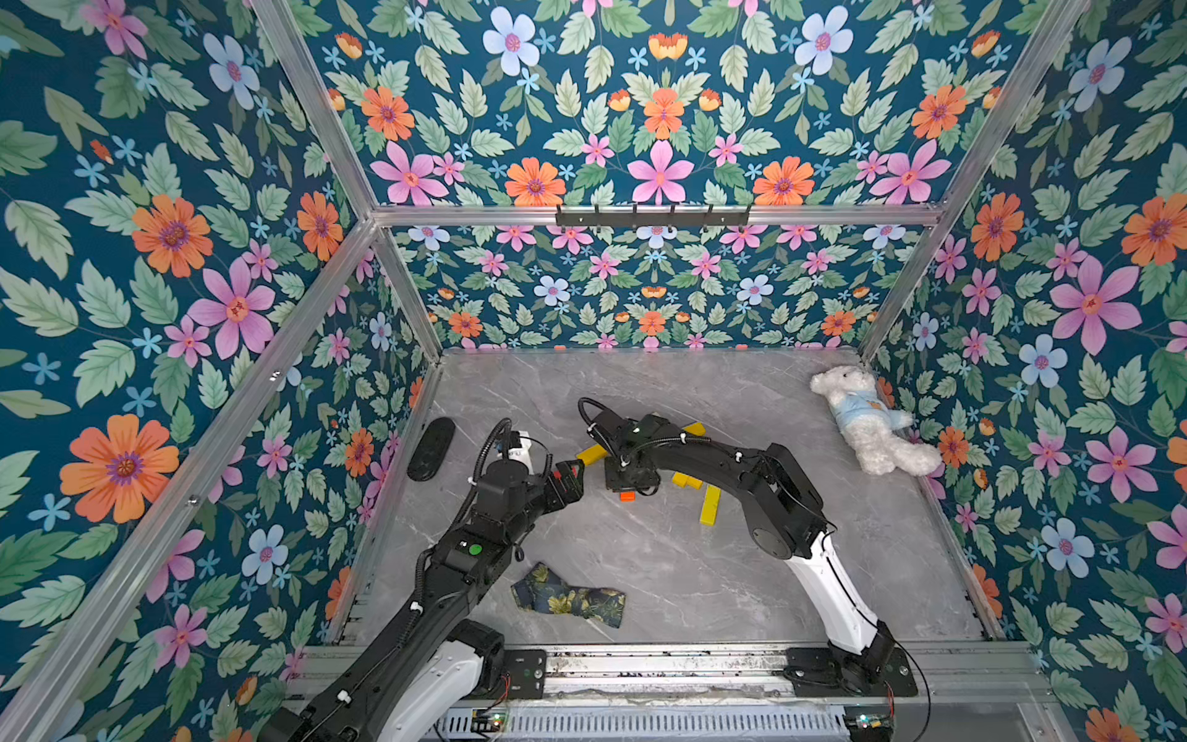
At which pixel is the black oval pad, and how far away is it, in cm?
(436, 435), 101.9 cm
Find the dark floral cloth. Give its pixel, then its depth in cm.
(541, 589), 80.7 cm
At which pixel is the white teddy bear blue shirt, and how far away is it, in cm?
(869, 426), 96.4 cm
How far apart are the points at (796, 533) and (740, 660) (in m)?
0.321
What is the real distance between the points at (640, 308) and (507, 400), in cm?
40.8
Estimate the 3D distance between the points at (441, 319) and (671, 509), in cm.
76.8
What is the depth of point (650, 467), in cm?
72.7
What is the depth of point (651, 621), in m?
0.807
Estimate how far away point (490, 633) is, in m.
0.677
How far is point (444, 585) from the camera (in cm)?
52.9
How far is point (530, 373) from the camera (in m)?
1.184
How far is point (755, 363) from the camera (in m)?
1.219
